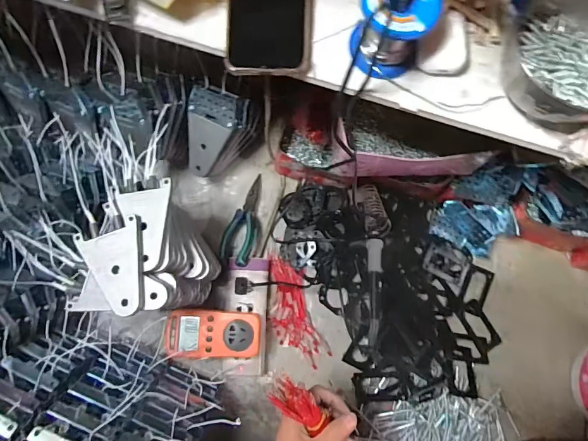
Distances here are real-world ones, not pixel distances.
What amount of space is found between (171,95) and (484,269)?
21.05 inches

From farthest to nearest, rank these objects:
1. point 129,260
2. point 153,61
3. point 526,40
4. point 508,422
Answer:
1. point 508,422
2. point 153,61
3. point 129,260
4. point 526,40

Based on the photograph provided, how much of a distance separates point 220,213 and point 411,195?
313mm

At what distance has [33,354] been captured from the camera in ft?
1.557

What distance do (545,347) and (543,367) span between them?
0.097 ft

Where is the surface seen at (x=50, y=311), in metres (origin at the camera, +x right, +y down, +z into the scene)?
(-0.314, 0.118, 0.496)

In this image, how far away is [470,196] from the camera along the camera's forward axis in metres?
0.579

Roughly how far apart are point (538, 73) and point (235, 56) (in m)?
0.289

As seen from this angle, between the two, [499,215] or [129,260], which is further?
[499,215]

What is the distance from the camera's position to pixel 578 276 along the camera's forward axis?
0.609 metres

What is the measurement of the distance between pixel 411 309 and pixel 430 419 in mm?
154

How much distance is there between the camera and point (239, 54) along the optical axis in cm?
41.7

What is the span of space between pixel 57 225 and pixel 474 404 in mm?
610

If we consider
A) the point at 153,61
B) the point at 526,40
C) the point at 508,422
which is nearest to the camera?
the point at 526,40

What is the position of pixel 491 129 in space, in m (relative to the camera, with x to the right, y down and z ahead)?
(0.182, -0.084, 0.355)

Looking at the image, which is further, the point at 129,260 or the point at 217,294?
the point at 217,294

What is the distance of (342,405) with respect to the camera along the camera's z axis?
1.363 feet

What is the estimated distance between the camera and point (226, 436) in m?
0.547

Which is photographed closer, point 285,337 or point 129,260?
point 129,260

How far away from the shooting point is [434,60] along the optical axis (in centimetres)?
34.7

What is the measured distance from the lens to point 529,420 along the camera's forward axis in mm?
577

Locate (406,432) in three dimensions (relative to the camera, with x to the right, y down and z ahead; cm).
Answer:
(16.3, 30.8, 55.8)

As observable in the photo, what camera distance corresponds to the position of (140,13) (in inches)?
14.14
